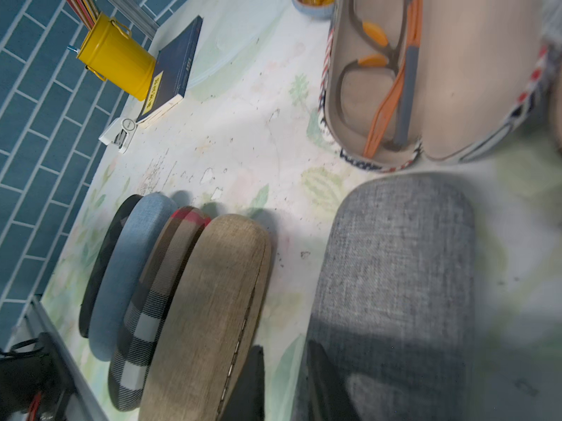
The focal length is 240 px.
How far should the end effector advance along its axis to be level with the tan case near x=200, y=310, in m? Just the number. 0.047
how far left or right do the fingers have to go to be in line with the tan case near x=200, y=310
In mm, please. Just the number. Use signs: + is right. -54
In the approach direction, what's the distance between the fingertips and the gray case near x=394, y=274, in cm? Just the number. 1.6
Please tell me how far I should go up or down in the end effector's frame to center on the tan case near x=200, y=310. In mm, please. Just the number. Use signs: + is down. 28
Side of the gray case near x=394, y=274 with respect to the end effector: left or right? right
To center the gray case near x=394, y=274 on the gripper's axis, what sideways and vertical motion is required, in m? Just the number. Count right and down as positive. (0.044, -0.025)
